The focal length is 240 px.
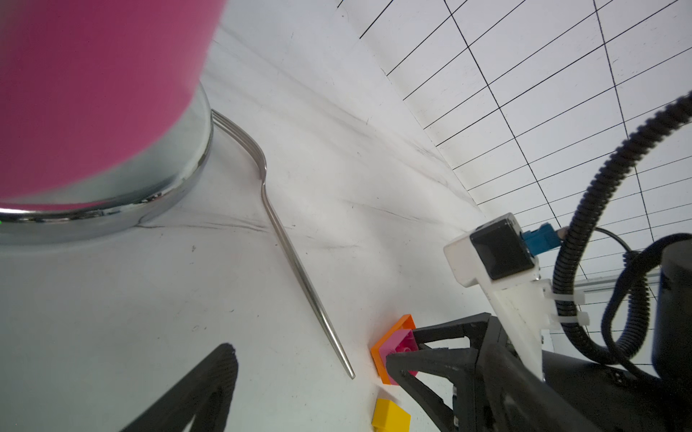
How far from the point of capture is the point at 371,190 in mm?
309

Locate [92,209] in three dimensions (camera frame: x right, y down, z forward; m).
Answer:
(-0.125, -0.003, 0.114)

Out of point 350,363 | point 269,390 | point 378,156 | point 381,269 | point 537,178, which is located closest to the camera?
point 269,390

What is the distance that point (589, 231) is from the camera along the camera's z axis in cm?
12.9

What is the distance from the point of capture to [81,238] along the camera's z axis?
0.385ft

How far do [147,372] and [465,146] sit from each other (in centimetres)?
58.7

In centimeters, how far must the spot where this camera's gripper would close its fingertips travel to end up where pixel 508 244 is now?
10.8

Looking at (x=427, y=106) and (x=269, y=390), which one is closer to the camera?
(x=269, y=390)

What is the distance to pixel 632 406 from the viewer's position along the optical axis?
0.127m

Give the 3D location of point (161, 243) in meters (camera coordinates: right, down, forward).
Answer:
(-0.113, 0.014, 0.139)

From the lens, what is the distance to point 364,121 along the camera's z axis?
350 millimetres

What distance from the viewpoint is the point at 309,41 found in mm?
310

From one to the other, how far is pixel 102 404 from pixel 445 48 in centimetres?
55.2

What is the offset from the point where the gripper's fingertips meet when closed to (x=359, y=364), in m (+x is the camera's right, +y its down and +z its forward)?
(0.001, 0.071, 0.119)

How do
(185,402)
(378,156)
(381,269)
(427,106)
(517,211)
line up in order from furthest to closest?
1. (517,211)
2. (427,106)
3. (378,156)
4. (381,269)
5. (185,402)

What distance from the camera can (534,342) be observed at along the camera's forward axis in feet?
0.489

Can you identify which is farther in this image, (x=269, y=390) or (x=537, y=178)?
(x=537, y=178)

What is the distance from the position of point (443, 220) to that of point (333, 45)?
32.4 centimetres

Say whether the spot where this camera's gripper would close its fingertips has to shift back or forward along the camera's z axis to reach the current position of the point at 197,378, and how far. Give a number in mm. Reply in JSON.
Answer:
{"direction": "back", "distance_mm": 20}

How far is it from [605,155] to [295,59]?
0.616m

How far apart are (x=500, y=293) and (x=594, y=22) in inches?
19.03

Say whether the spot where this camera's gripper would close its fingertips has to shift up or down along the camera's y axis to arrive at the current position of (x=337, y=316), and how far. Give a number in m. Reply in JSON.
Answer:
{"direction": "down", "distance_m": 0.031}

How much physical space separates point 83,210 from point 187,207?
0.046 metres

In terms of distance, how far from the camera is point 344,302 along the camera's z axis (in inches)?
8.77

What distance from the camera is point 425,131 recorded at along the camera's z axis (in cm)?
53.3

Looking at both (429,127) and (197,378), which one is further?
(429,127)

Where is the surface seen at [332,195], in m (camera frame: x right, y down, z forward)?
(-0.027, -0.021, 0.254)
